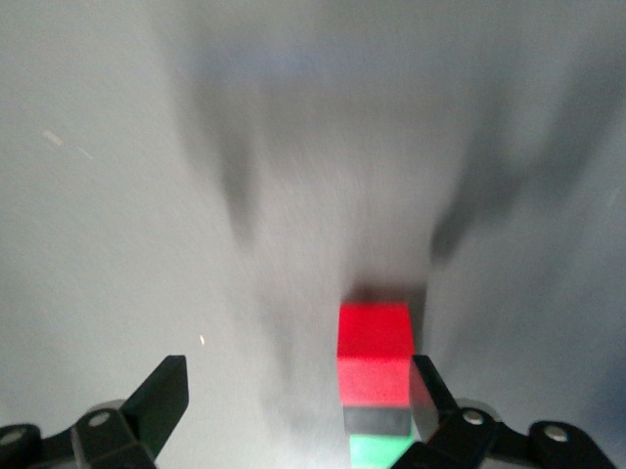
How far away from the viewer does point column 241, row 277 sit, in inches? 7.6 inches
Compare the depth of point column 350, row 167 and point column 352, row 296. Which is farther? Point column 352, row 296
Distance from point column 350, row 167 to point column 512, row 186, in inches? 2.6 inches
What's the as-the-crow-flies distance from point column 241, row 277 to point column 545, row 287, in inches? 5.8 inches
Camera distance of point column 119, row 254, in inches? 7.5 inches
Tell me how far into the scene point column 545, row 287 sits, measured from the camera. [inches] 7.1 inches
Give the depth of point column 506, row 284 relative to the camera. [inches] 7.1 inches
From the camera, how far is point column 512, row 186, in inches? 6.0 inches
